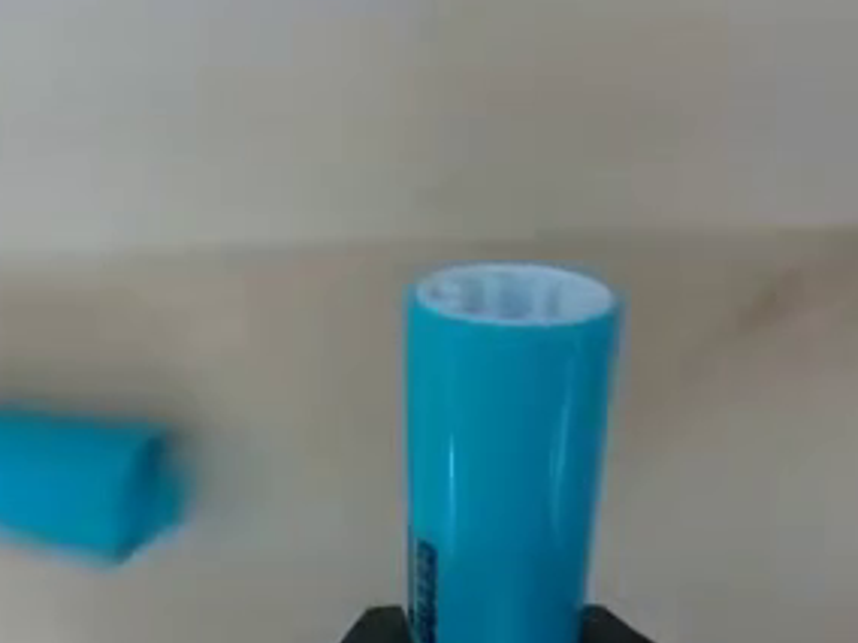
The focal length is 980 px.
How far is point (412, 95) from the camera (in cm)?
11.0
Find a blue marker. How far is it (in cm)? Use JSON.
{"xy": [515, 324], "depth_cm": 7.5}
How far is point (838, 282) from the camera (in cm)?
11.5
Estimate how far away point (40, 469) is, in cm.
12.1
